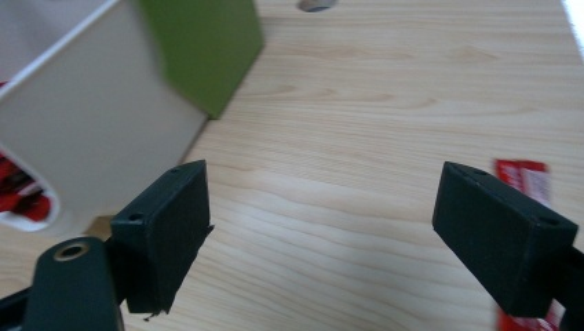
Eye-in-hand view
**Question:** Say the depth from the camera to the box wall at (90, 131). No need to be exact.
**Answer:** 16 cm

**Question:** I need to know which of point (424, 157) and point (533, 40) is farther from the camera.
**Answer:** point (533, 40)

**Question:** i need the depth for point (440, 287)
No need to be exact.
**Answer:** 15 cm

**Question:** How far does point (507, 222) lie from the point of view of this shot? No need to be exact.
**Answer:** 7 cm

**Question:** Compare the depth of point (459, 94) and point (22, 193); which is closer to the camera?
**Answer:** point (22, 193)

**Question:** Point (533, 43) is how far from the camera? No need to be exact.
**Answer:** 26 cm

